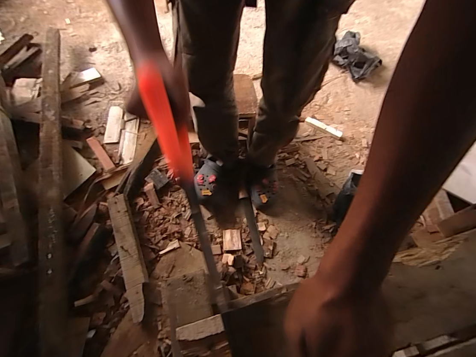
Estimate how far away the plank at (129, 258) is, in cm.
79.0
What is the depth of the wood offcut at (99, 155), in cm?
102.0
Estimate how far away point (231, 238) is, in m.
0.857
